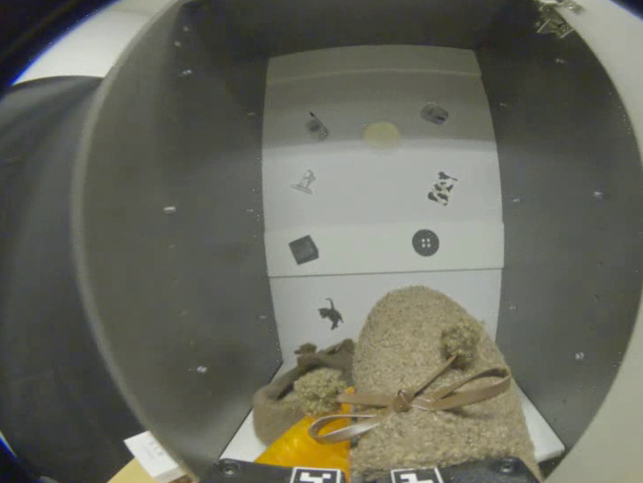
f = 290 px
Depth estimate for pixel <381, 131>, please. [inches] Leave out the unit. Answer: 15.5
camera to pixel <480, 203> distance pls
[inches] Leave out the unit. Answer: 14.6
Which is farther away in this picture, pixel <523, 384> or pixel <326, 299>? Answer: pixel <326, 299>
please estimate depth for pixel <421, 69>
[inches] Leave out the unit. Answer: 14.7
Please report the distance between the lens and pixel <387, 202>. [inches] Leave out the unit. Answer: 15.7
How far apart, point to point, are pixel <326, 299> and pixel <478, 228> in inches? Leave out the unit. Answer: 10.1
